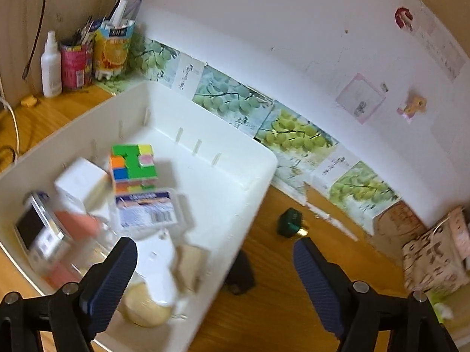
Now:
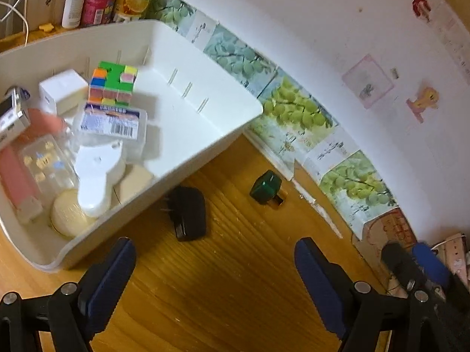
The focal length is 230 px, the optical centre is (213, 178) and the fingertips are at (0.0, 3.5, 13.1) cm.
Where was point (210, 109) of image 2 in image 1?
[225, 162]
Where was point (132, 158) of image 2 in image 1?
[174, 237]
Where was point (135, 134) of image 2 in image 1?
[173, 217]
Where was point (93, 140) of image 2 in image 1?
[137, 234]
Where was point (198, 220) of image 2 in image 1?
[246, 272]
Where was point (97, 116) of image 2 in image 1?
[131, 209]
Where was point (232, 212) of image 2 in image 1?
[268, 254]
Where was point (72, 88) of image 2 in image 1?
[92, 181]
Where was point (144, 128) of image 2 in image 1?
[178, 207]
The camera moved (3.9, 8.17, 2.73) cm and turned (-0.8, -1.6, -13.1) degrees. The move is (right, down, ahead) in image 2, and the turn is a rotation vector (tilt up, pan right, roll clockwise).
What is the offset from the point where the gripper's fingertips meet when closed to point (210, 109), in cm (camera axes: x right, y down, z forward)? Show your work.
Same point in image 1: (225, 162)
Lens distortion: small
Corrected for the turn = (225, 162) rotated by (0.8, 1.6, 13.1) degrees = (235, 163)
Shift in y = 163 - 109 = 54 px
Pixels from centre = 163 - 178 = -15 px
Depth = (focal length * move down - pixels from centre * move ahead) / shift = (230 * 8.17 - (-15) * 2.73) / 54 = (1879.1 - (-40.95)) / 54 = 1920.05 / 54 = 35.6 cm
Right of the camera ~ -0.4 cm
Down from the camera ~ -11.0 cm
From the fingertips = (right, down, depth) - fingertips = (-0.4, -11.0, 35.6) - (0.0, 3.5, 13.1) = (-0.4, -14.5, 22.5) cm
Would closing now pinch that exact spot? no
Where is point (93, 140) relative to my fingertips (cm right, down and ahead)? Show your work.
Same point in image 1: (137, 234)
Lens distortion: too large to triangulate
Estimated depth ~ 22.4 cm
Right of the camera ~ -13.0 cm
Down from the camera ~ -4.2 cm
From the fingertips = (right, down, depth) - fingertips = (-13.0, -4.2, 22.4) - (0.0, 3.5, 13.1) = (-13.0, -7.7, 9.3) cm
Would closing now pinch that exact spot? no
